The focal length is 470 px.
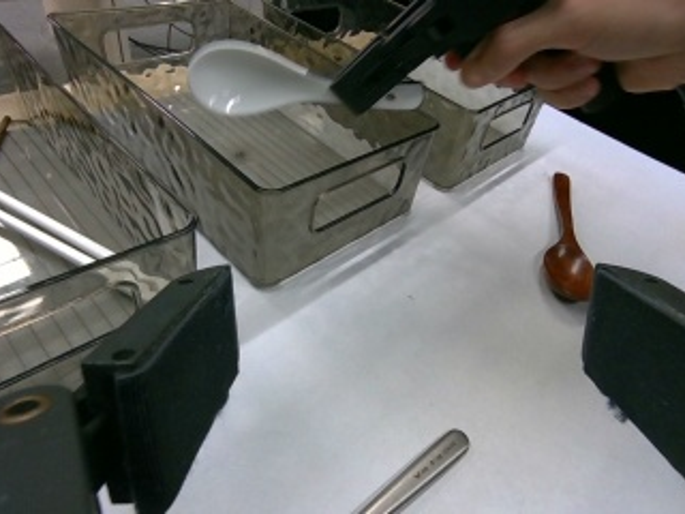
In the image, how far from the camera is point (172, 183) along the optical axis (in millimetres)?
317

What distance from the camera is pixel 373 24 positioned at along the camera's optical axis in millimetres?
551

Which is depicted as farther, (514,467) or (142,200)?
(142,200)

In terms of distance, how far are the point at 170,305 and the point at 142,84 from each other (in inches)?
16.14

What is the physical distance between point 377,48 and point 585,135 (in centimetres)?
40.1

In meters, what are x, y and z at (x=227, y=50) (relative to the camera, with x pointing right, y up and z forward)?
(-0.062, 0.112, 0.256)

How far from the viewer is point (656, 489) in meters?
0.232

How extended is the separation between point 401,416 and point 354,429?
0.027 meters

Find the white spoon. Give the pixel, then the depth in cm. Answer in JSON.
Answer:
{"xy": [247, 80], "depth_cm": 25.5}

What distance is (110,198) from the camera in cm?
29.8

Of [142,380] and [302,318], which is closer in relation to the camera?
[142,380]

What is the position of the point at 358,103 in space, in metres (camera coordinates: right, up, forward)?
(0.009, 0.085, 0.257)

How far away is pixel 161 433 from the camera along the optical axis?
6.8 centimetres

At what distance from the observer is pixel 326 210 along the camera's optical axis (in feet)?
1.144

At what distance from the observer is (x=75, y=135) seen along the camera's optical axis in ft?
0.982

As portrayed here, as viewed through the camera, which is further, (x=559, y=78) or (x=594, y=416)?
(x=594, y=416)

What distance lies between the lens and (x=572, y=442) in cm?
24.5

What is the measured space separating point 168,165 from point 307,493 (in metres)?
0.215
